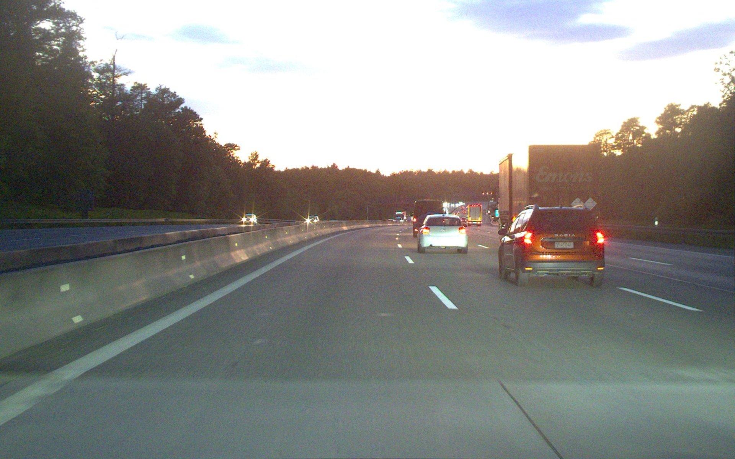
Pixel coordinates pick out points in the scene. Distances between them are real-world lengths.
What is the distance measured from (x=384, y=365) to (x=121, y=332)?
15.5ft

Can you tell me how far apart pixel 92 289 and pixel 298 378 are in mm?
6299

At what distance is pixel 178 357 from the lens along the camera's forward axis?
13739 millimetres

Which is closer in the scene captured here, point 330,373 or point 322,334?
point 330,373

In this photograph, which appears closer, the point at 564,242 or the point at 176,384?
the point at 176,384

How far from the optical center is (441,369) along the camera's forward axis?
42.1 ft

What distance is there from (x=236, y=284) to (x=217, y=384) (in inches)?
640

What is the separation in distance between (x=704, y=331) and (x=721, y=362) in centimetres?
378

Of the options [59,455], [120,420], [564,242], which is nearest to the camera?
[59,455]

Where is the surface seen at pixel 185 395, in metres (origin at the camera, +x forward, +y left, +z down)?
(11.01, 1.51, 1.42)

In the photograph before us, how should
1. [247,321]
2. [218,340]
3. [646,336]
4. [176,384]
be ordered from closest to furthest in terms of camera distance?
[176,384]
[218,340]
[646,336]
[247,321]

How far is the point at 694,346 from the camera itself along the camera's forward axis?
15.5 meters

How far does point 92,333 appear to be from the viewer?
53.9ft

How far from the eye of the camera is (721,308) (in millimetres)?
21774

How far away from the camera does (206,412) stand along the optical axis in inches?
394

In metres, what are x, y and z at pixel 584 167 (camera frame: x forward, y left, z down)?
(45.96, -7.70, -2.00)

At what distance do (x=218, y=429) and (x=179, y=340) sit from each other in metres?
6.29

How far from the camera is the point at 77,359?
13440mm

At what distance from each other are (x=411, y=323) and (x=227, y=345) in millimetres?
4129

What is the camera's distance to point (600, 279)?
24.5 metres

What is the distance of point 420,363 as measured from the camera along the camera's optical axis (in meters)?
13.5

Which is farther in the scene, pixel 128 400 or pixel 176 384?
pixel 176 384

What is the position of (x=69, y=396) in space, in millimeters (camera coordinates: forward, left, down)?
(10908, 2456, 1416)
